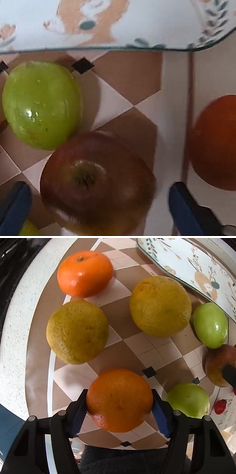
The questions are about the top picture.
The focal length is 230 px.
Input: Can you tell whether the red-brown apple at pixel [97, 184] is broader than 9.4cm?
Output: No
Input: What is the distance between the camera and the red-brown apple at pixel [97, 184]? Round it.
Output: About 10cm
